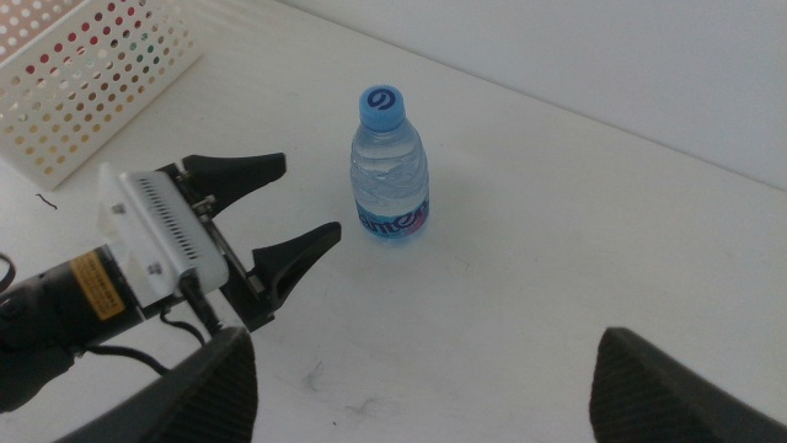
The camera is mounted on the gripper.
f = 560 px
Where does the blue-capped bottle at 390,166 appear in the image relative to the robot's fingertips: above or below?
The blue-capped bottle at 390,166 appears above the robot's fingertips in the image.
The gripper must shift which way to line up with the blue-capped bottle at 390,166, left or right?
Left, I think.
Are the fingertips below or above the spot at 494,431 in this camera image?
The fingertips appear above the spot at 494,431 in the camera image.
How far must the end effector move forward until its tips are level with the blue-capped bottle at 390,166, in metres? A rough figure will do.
0.29 m ahead.
